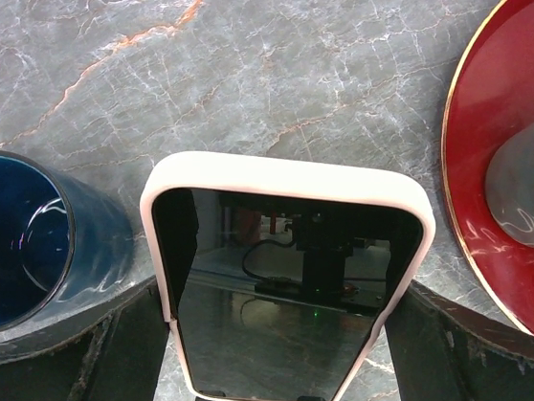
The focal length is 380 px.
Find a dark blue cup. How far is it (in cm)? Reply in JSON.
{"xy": [52, 243], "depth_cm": 25.4}
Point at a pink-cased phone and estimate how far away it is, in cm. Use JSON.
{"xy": [186, 169], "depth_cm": 9.2}
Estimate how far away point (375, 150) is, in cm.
26.6
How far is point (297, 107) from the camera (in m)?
0.27
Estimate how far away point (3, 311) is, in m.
0.20
